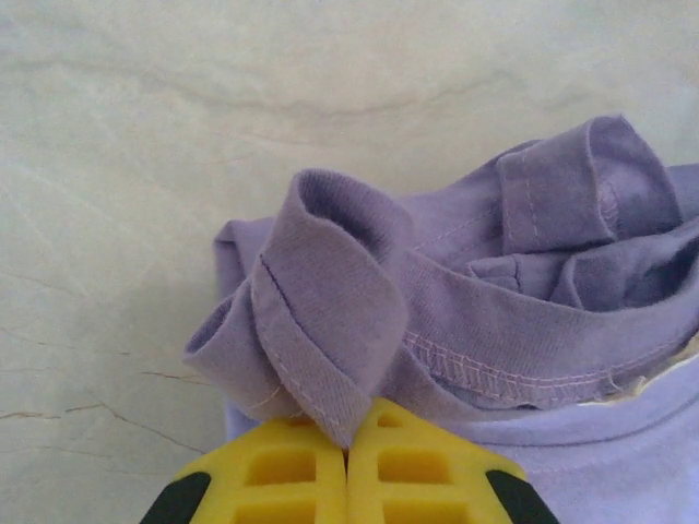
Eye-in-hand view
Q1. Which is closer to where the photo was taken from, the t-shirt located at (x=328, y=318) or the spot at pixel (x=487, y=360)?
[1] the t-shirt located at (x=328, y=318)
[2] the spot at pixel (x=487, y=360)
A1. 1

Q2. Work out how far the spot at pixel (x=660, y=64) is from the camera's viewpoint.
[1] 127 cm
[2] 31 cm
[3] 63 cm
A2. 2

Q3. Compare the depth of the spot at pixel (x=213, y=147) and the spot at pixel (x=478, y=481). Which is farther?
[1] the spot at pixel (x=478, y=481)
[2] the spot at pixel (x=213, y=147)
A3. 2

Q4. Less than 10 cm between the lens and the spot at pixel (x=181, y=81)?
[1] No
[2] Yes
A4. 1

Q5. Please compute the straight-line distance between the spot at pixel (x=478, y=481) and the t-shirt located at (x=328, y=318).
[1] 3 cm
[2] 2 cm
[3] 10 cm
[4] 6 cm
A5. 1

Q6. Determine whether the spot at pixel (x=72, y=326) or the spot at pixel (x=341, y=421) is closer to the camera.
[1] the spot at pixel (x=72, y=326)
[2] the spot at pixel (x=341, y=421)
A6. 2

